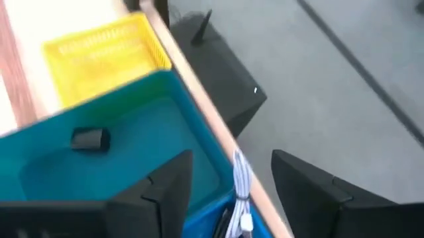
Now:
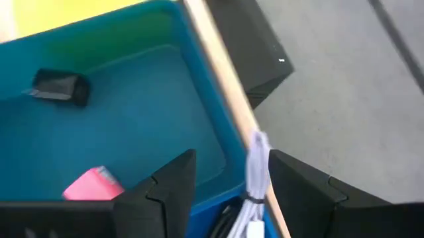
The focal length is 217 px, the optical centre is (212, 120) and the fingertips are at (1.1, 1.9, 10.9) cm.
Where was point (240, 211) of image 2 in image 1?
[234, 209]
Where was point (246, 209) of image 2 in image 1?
[238, 206]
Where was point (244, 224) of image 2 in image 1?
[238, 219]
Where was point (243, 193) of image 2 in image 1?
[234, 195]
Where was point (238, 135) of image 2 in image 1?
[225, 157]
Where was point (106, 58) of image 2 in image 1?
[120, 112]
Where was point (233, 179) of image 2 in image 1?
[226, 187]
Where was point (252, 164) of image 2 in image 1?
[236, 173]
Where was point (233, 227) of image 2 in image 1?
[230, 222]
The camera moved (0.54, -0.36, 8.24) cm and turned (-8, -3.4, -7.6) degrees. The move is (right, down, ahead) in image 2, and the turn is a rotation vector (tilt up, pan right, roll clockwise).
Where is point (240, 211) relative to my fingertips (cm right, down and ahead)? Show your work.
In image 1: (234, 209)
Lens distortion: small
With the camera's turn undone = (234, 209) rotated by (8, 3.4, 7.6) degrees = (236, 179)
Shift in y = 179 - 211 = -32 px
Pixels from centre = 179 - 120 = 59 px
Depth = (focal length × move down - pixels from centre × move ahead) / shift = (217 × (-0.36) - 59 × 8.24) / (-32) = (-78.12 - 486.16) / (-32) = -564.28 / (-32) = 17.6 cm
Right of the camera = (x - centre x) × depth / focal length = (240 - 212) × 17.6 / 217 = 2.3 cm
Down from the camera = (y - centre y) × depth / focal length = (211 - 120) × 17.6 / 217 = 7.4 cm
From the fingertips = (right, down, depth) - fingertips = (2.3, 7.4, 17.6) - (1.1, 1.9, 10.9) = (1.2, 5.5, 6.7) cm
Would the fingertips close on that exact spot? no
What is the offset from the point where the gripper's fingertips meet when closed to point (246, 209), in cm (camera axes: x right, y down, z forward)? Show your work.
In image 1: (238, 206)
Lens distortion: small
With the camera's turn undone = (238, 206) rotated by (8, 3.4, 7.6) degrees = (240, 176)
Shift in y = 176 - 209 = -33 px
Pixels from centre = 176 - 120 = 56 px
Depth = (focal length × move down - pixels from centre × move ahead) / shift = (217 × (-0.36) - 56 × 8.24) / (-33) = (-78.12 - 461.44) / (-33) = -539.56 / (-33) = 16.4 cm
Right of the camera = (x - centre x) × depth / focal length = (246 - 212) × 16.4 / 217 = 2.6 cm
Down from the camera = (y - centre y) × depth / focal length = (209 - 120) × 16.4 / 217 = 6.7 cm
From the fingertips = (right, down, depth) - fingertips = (2.6, 6.7, 16.4) - (1.1, 1.9, 10.9) = (1.5, 4.8, 5.5) cm
Would the fingertips close on that exact spot? no
